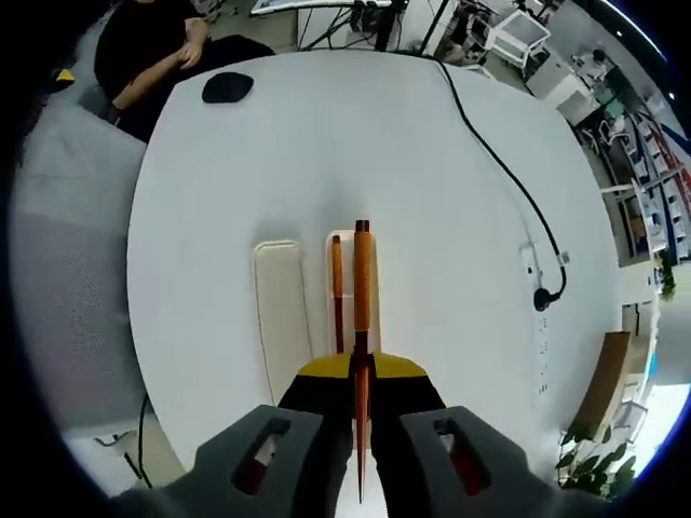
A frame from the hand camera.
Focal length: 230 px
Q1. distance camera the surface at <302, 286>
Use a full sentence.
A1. The surface at <302, 286> sits 0.229 meters from the camera.

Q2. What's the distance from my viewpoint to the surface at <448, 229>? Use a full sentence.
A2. From where the picture was taken, the surface at <448, 229> is about 0.270 meters away.

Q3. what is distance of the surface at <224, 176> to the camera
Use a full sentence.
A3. In camera coordinates, the surface at <224, 176> has a depth of 0.242 meters.

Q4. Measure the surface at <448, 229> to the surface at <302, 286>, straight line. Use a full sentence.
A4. The actual distance between the surface at <448, 229> and the surface at <302, 286> is close to 0.187 meters.

